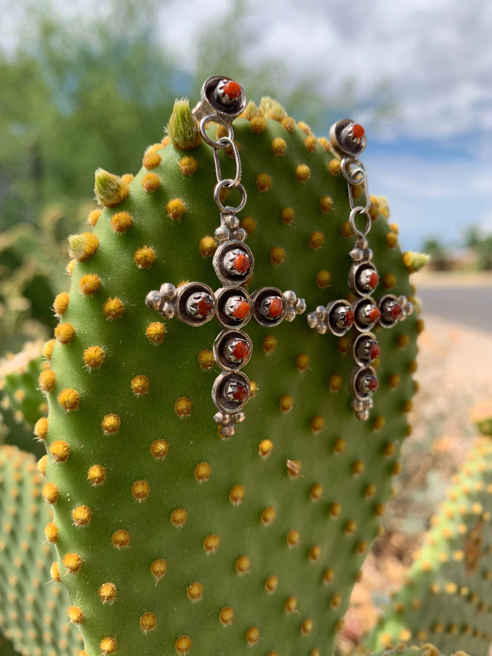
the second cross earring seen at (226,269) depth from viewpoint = 0.103 m.
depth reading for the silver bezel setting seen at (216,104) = 0.107 m.
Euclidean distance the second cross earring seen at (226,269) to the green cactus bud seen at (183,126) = 0.025 m.
